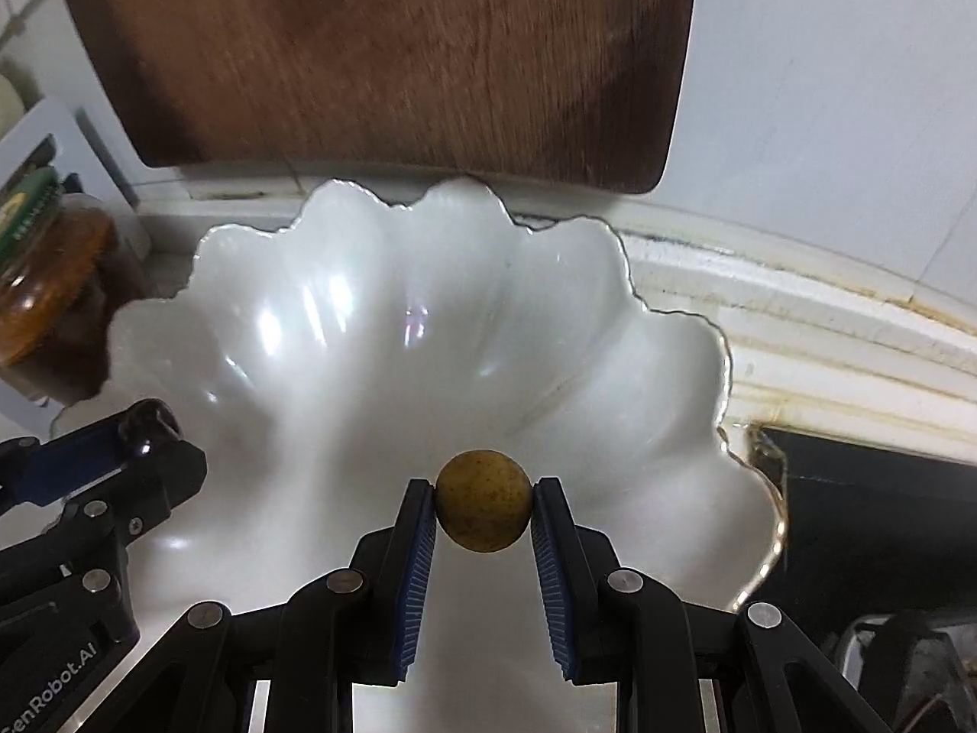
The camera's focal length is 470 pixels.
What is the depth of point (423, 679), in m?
0.152
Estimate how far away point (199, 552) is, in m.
0.179
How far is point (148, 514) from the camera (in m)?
0.101
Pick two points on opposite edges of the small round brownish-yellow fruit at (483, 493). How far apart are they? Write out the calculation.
True size ≈ 2.6 cm
Opposite edges: (483, 450), (483, 552)
Apparent size = 552 - 450 = 102 px
